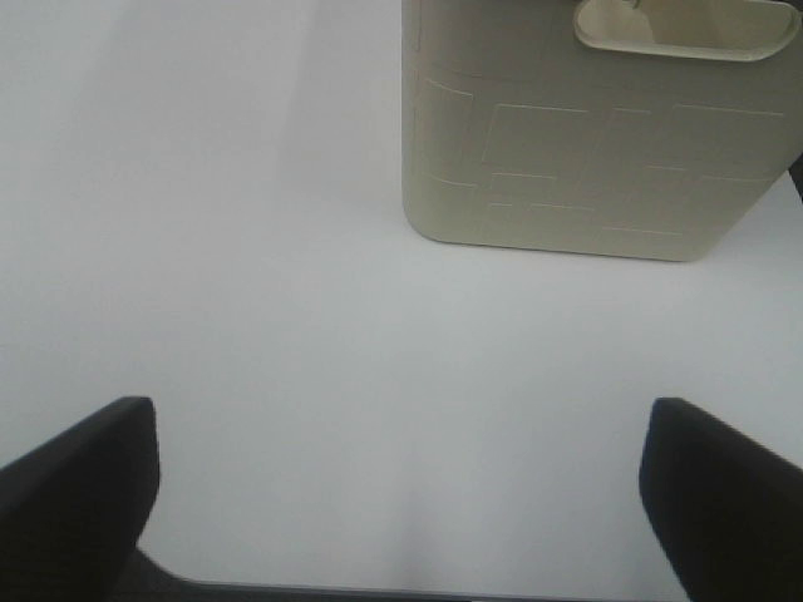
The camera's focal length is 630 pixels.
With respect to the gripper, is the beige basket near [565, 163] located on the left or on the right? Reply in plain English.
Pretty sure it's right.
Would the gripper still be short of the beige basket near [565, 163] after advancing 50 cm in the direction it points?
No
